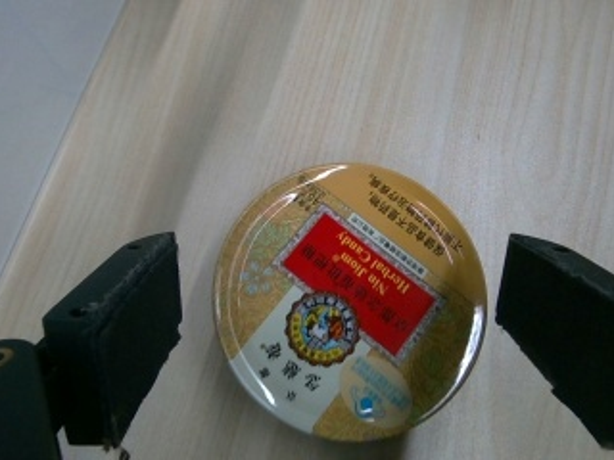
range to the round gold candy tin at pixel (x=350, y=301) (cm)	10.6
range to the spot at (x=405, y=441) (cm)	12.0
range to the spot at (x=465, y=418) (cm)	12.3
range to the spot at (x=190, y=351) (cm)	12.3
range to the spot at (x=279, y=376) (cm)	10.1
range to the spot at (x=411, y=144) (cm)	14.3
